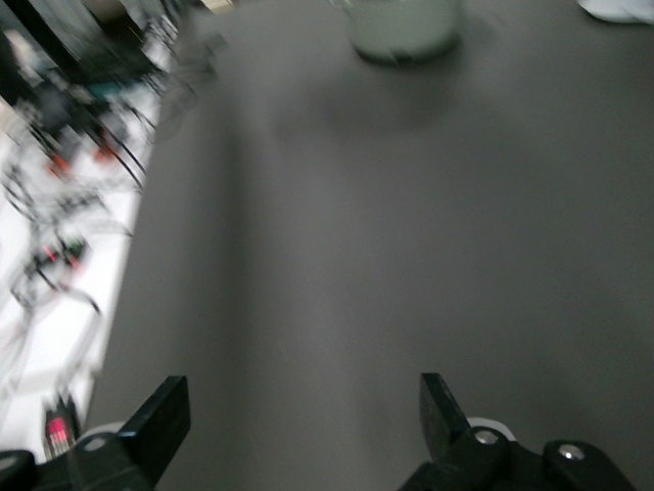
- From this vantage point, how far off is the spot at 484,146? (in mm) Roughly is fine.
- 618 mm
- I'm checking: the spot at 161,219 further than 400 mm from the camera?
- Yes
- Which is nearer in depth, the spot at 219,64 or the spot at 470,306?
- The spot at 470,306
- Estimate the camera's range to the spot at 93,117. (in mm) Roughly is fine.
- 893 mm
- Would you say the spot at 460,187 lies more than 300 mm from where the camera is?
- Yes
- Checking: how far is the spot at 479,266 from my camera right now? (in mm) Roughly is fine.
- 490 mm
